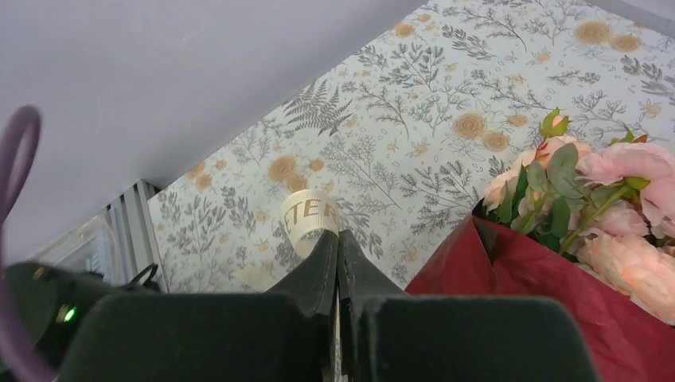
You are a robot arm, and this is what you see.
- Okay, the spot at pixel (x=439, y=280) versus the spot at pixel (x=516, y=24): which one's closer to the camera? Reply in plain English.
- The nearer one is the spot at pixel (x=439, y=280).
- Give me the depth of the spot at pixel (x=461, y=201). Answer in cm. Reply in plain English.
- 39.6 cm or so.
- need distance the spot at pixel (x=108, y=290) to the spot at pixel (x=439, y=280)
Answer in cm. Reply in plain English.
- Somewhere around 23.6 cm.
